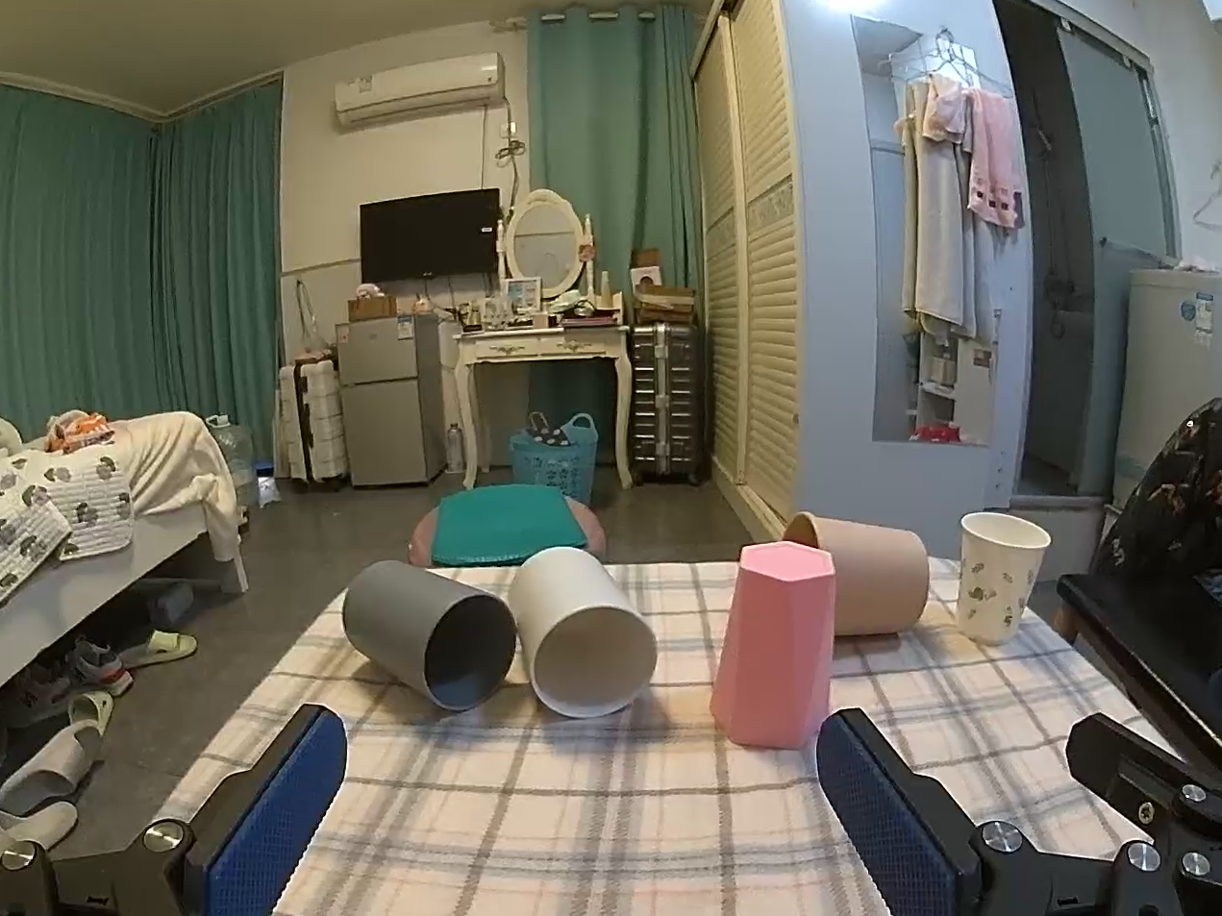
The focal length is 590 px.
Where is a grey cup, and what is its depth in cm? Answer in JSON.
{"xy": [427, 635], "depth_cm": 30.4}
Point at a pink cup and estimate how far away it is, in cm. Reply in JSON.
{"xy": [774, 666], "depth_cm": 27.6}
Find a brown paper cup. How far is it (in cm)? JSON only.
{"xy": [881, 566], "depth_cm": 34.8}
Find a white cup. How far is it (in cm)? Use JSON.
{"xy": [1004, 549], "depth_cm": 32.5}
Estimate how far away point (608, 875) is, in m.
0.219
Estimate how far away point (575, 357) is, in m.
2.422
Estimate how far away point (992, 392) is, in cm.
130.2
